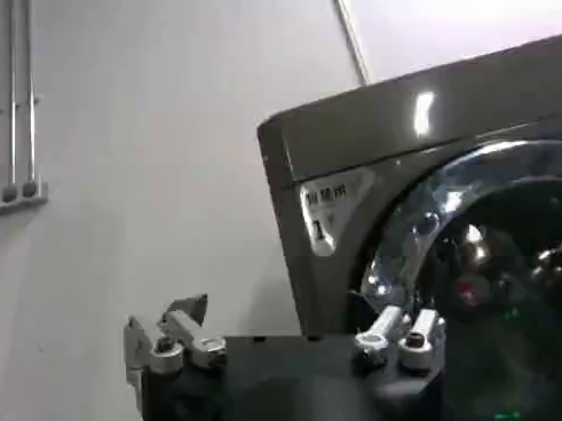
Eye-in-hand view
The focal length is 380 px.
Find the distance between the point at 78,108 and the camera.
approximately 169.0 cm
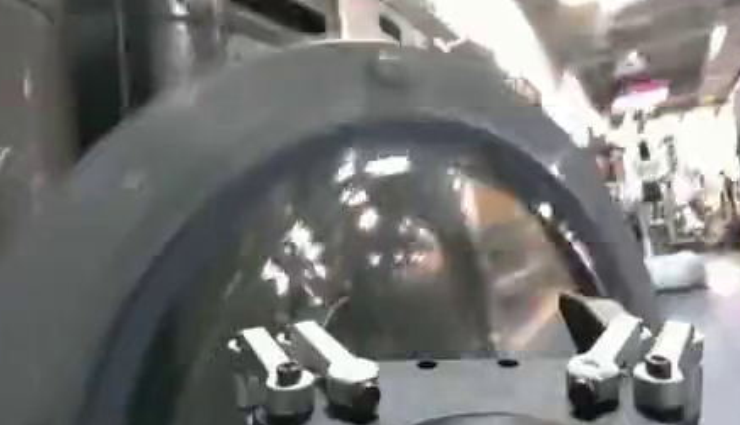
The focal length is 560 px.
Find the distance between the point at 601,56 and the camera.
approximately 664.2 cm
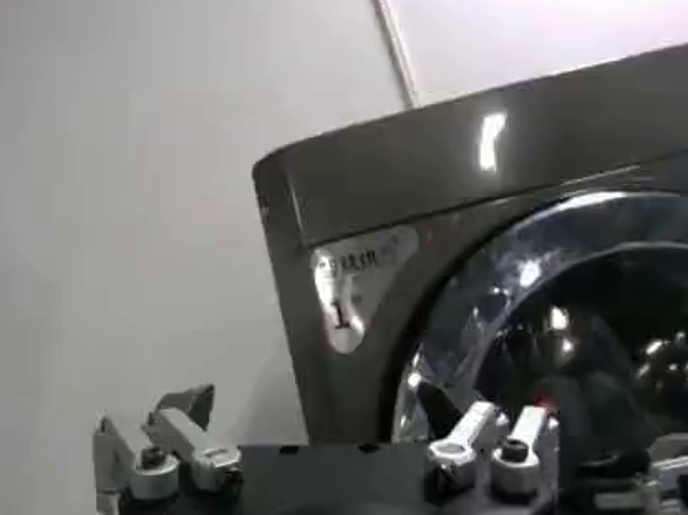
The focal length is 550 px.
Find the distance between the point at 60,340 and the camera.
approximately 141.1 cm
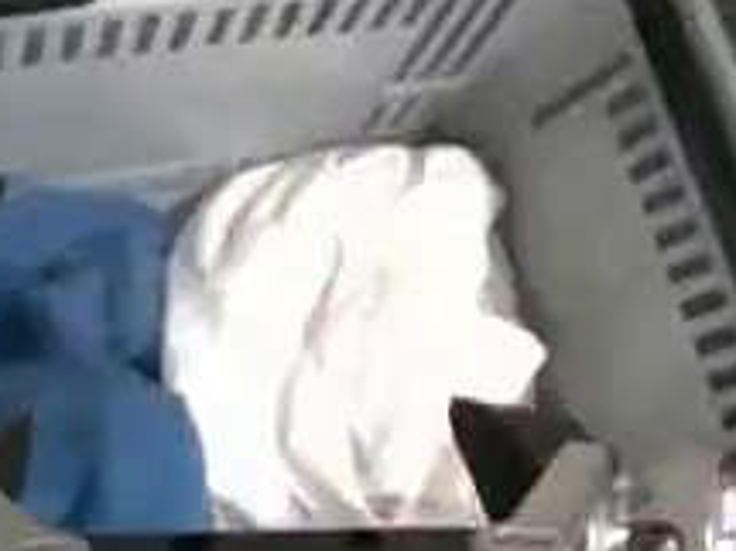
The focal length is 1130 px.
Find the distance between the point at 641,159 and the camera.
approximately 54.3 cm
